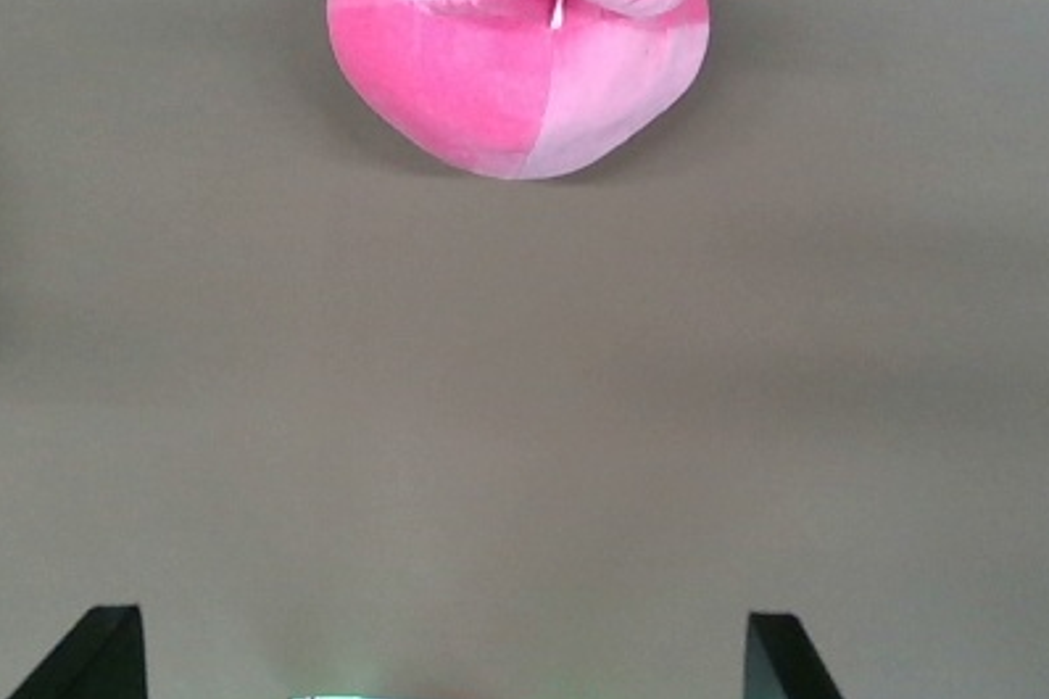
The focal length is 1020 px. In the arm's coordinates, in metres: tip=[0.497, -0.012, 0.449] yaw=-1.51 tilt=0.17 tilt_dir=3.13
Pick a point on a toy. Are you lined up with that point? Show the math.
Toy: at (520, 27)
Going straight down, the gripper lands at: (508, 148)
Gap right in the picture ≈ 0.009 m
Gap up in the picture ≈ 0.079 m
Picture right, in the arm's axes = (cos(yaw), sin(yaw)) = (cos(-1.51), sin(-1.51)) = (0.061, -0.998)
Picture up, in the arm's axes = (-sin(yaw), cos(yaw)) = (0.998, 0.061)
Move = gap right × picture right + gap up × picture up = 0.009 × (0.061, -0.998) + 0.079 × (0.998, 0.061) = (0.079, -0.004) m
Goal = tip + move = (0.497, -0.012) + (0.079, -0.004) = (0.576, -0.016) m
Distance to move = √(0.079² + (-0.004)²) = 0.079 m
Lined up (within 0.02 m)? 0.079 ≥ 0.02, so no
